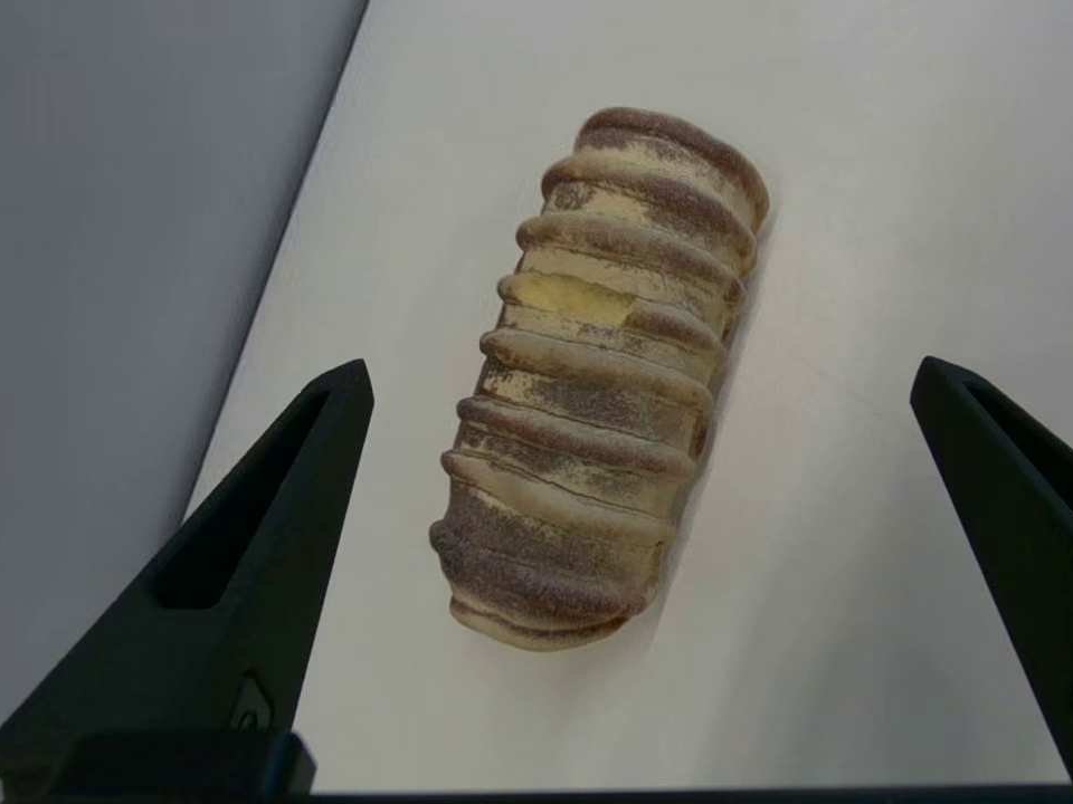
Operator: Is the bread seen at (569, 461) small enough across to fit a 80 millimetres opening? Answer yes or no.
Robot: Yes
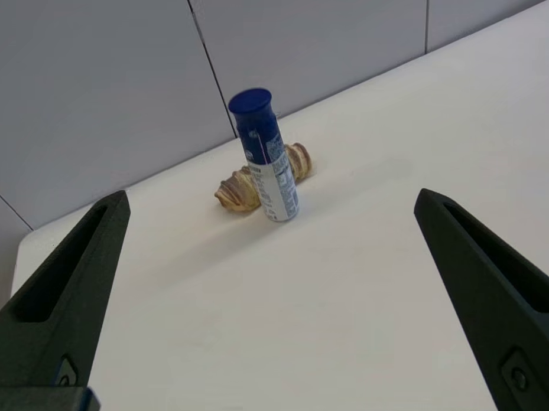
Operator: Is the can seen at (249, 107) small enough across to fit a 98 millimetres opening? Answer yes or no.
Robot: Yes
